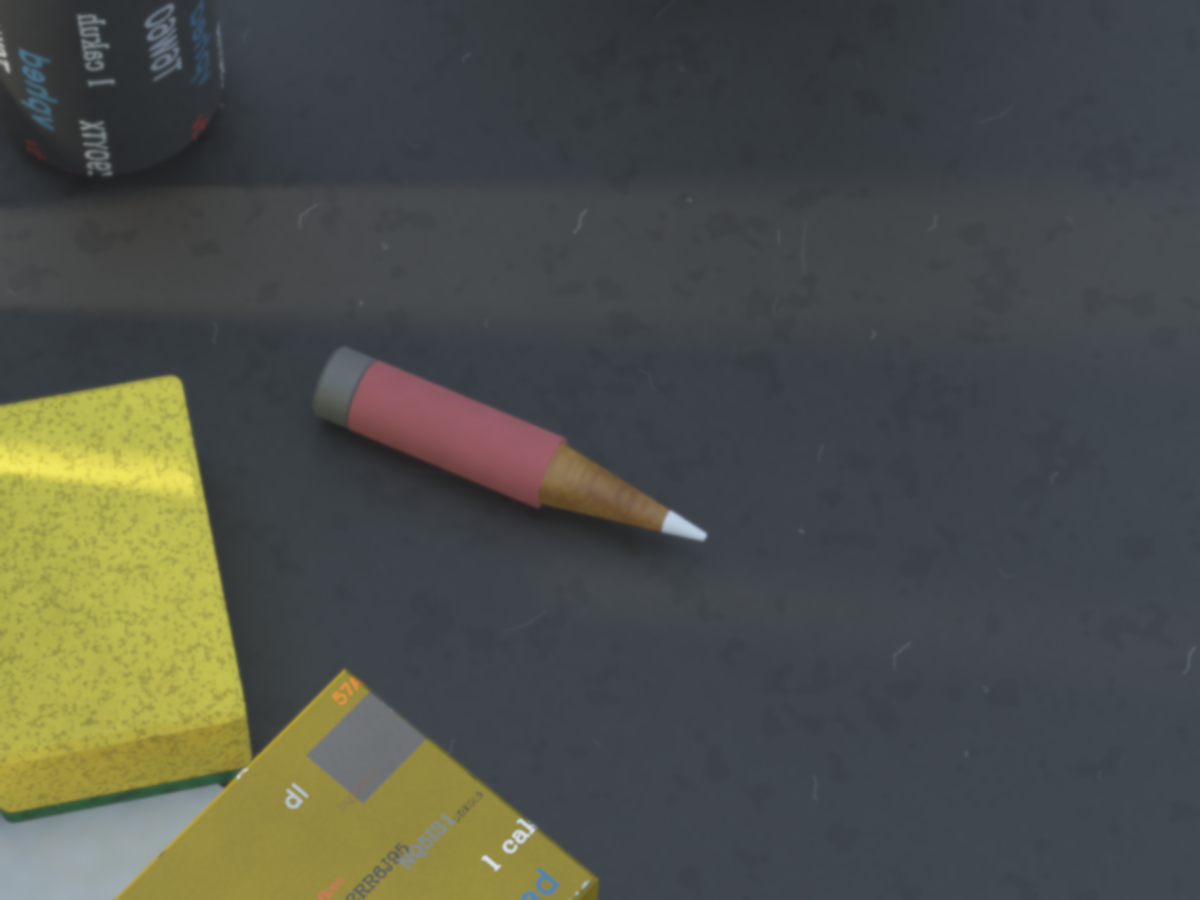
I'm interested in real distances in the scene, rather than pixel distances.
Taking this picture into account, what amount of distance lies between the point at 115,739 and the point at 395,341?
0.475 feet

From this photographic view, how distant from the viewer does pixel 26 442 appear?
2.957 ft

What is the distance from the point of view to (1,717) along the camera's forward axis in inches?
34.17

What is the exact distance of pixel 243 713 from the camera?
0.87 meters

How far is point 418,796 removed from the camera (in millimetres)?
724

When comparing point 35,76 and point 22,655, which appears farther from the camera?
point 35,76

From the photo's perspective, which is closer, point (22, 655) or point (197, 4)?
point (22, 655)

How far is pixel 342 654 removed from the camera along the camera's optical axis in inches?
36.20

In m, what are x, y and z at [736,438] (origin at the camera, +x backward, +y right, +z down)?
(-0.950, 0.034, -0.003)

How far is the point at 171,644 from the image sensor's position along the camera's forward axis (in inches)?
34.56

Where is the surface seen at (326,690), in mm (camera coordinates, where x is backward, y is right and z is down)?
(-734, -53, 47)

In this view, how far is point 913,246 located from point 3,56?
0.24 meters

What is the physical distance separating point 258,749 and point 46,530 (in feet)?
0.24

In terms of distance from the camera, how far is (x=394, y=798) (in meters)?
0.72

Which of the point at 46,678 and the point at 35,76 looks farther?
the point at 35,76

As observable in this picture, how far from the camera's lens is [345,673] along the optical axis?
0.73 metres

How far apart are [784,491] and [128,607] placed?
0.17 m
